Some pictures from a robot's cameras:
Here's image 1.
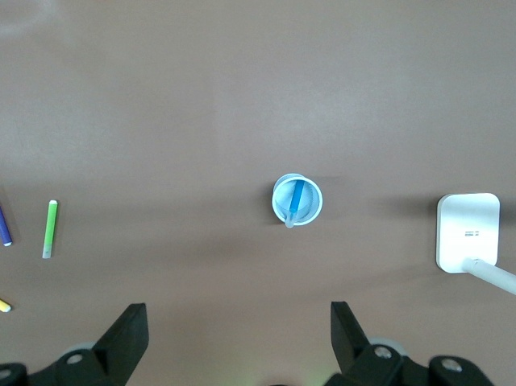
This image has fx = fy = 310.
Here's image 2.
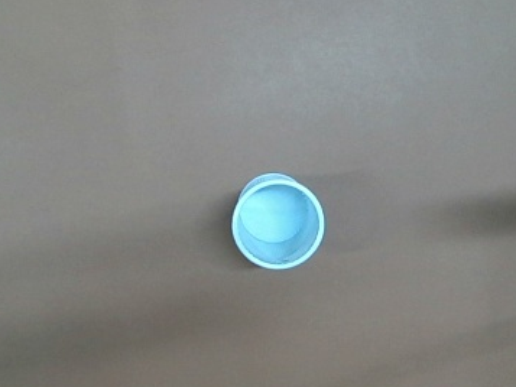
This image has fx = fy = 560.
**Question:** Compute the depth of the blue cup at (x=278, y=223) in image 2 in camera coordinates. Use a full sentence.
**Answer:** Measured from the camera, the blue cup at (x=278, y=223) in image 2 is 64.1 centimetres away.

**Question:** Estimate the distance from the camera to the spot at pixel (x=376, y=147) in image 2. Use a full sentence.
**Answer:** The spot at pixel (x=376, y=147) in image 2 appears at a camera distance of 64.1 centimetres.

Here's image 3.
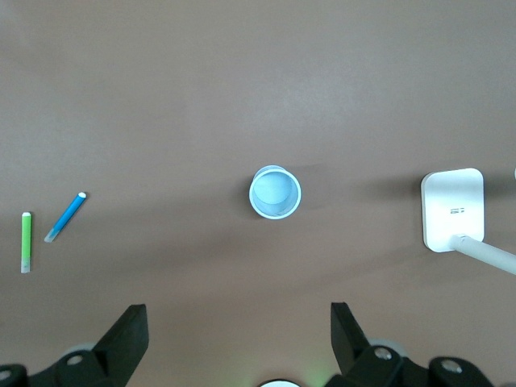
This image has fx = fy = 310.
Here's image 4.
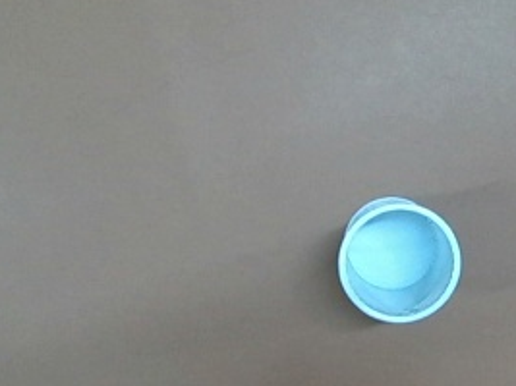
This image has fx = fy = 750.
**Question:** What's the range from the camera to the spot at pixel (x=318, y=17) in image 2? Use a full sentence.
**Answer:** The spot at pixel (x=318, y=17) in image 2 lies at roughly 62.5 centimetres from the camera.

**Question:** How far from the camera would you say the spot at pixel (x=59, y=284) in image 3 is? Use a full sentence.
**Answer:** Seen from the camera, the spot at pixel (x=59, y=284) in image 3 lies at a depth of 68.0 centimetres.

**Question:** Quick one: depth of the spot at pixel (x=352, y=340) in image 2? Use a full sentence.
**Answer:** The spot at pixel (x=352, y=340) in image 2 lies at roughly 66.3 centimetres from the camera.

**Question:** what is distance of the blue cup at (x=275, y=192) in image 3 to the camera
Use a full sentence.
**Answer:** The blue cup at (x=275, y=192) in image 3 appears at a camera distance of 63.8 centimetres.

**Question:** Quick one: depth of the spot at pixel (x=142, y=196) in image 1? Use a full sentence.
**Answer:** The range from the camera to the spot at pixel (x=142, y=196) in image 1 is 67.1 centimetres.

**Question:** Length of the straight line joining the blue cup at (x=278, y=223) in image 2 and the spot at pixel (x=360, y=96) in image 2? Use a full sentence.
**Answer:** A string stretched from the blue cup at (x=278, y=223) in image 2 to the spot at pixel (x=360, y=96) in image 2 would measure 17.0 centimetres.

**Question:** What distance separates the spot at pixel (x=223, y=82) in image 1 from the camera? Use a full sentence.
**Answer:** The image puts the spot at pixel (x=223, y=82) in image 1 at a depth of 63.4 centimetres.

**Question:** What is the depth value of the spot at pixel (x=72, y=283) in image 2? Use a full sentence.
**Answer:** The estimated depth of the spot at pixel (x=72, y=283) in image 2 from the camera is 65.3 centimetres.

